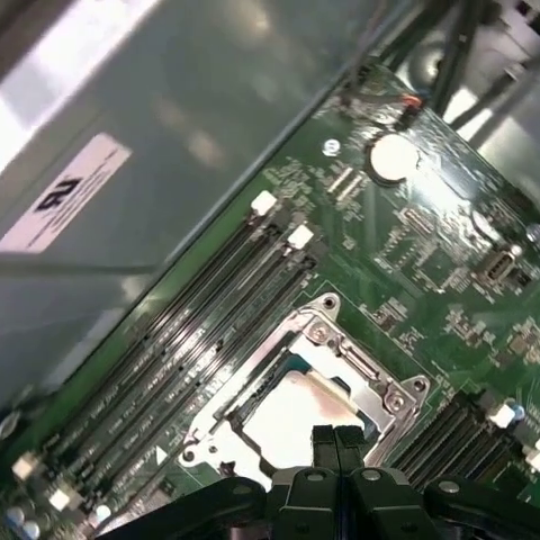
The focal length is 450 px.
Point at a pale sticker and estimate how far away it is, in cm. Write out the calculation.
Position in the image: (104, 154)
Opposite edges: (16, 252), (116, 141)
Size in the image = √((116 − 16)² + (252 − 141)²) = 149 px
Actual size ≈ 3.0 cm
Depth = focal length × actual size ÷ size in the image = 450 × 3.0 ÷ 149 = 9.1 cm
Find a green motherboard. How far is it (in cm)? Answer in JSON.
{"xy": [449, 280], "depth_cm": 20.3}
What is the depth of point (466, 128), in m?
0.217
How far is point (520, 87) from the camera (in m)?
0.216
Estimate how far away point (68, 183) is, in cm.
8.6
